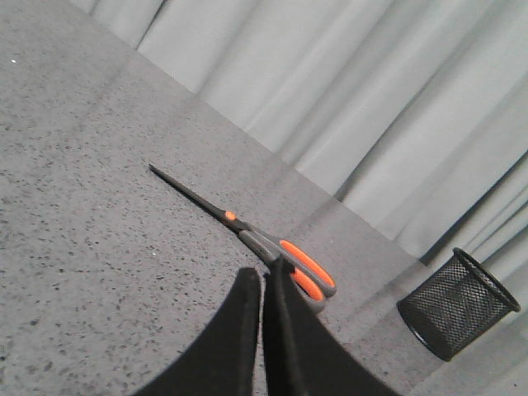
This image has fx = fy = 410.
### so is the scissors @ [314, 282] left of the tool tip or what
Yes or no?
No.

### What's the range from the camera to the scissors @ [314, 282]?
Approx. 36.1 centimetres.

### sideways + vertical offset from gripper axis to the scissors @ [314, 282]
4.8 centimetres right, then 13.8 centimetres down.

